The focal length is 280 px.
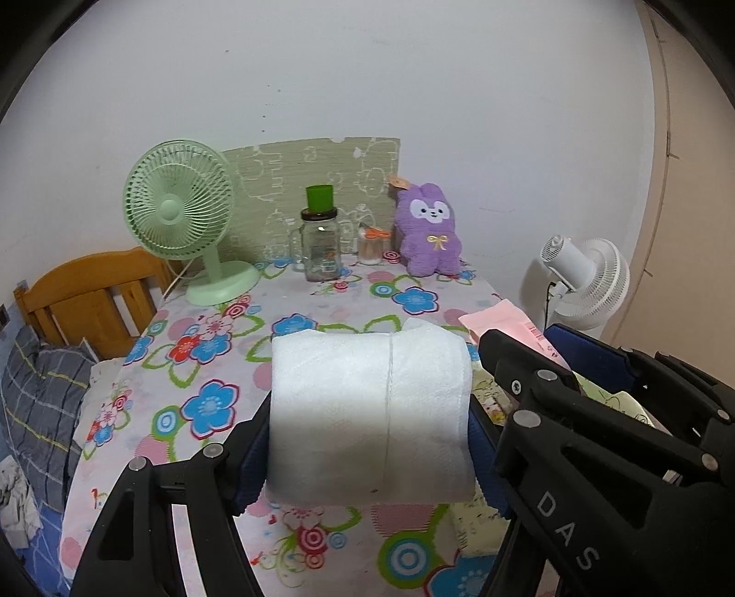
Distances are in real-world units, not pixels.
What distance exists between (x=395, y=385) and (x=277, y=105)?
2.082 ft

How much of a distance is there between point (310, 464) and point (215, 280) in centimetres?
55.4

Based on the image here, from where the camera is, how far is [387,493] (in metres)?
0.087

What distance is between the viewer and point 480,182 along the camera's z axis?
62.2 centimetres

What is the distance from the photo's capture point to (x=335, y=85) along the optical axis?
0.446 metres

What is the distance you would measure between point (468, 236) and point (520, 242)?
0.186m

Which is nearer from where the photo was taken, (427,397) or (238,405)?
(427,397)

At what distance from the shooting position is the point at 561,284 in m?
0.655

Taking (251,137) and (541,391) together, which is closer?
(541,391)

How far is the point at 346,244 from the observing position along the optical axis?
0.675 meters

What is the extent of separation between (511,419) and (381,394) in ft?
0.159

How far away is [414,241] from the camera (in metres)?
0.563

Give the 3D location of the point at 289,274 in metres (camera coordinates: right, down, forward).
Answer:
(-0.174, -0.100, 0.588)

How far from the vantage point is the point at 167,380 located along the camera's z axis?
1.090ft

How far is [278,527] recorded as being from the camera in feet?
0.642

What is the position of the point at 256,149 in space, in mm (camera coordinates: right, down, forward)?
(-251, -377, 503)

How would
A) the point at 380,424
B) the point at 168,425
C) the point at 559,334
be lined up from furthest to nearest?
1. the point at 168,425
2. the point at 559,334
3. the point at 380,424
